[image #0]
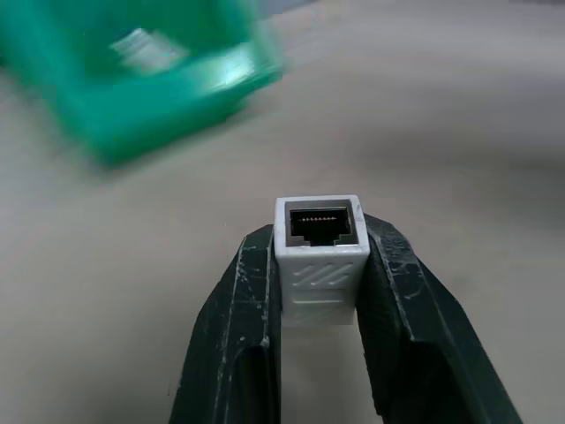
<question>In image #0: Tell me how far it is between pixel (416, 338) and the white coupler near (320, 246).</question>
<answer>2.8 centimetres</answer>
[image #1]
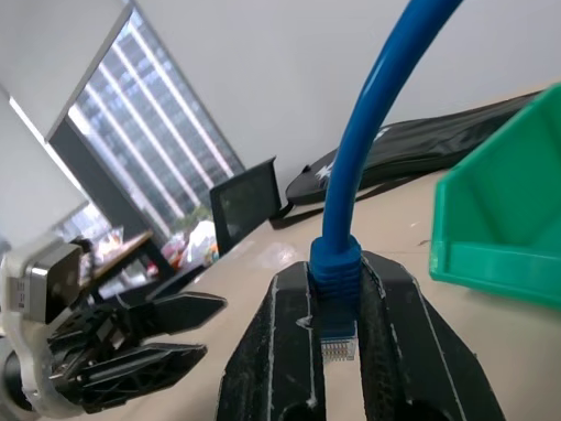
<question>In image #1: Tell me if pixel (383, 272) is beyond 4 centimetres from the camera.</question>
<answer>yes</answer>
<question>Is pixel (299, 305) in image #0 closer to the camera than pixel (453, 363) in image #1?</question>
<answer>no</answer>
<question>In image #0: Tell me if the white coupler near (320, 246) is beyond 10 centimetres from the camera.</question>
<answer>no</answer>
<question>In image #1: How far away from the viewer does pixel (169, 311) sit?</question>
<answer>29.9 centimetres</answer>
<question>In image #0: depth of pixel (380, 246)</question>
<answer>7.5 centimetres</answer>
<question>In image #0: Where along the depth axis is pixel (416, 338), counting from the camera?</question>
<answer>5.7 centimetres</answer>
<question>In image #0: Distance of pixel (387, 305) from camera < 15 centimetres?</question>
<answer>yes</answer>
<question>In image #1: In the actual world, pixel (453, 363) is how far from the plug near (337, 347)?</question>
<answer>3.5 centimetres</answer>
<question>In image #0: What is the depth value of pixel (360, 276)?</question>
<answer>7.9 centimetres</answer>
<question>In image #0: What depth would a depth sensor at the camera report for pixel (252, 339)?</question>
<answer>5.8 centimetres</answer>
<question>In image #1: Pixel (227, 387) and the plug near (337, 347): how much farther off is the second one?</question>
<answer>3.0 centimetres</answer>
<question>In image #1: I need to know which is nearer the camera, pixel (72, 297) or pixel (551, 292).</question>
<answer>pixel (551, 292)</answer>
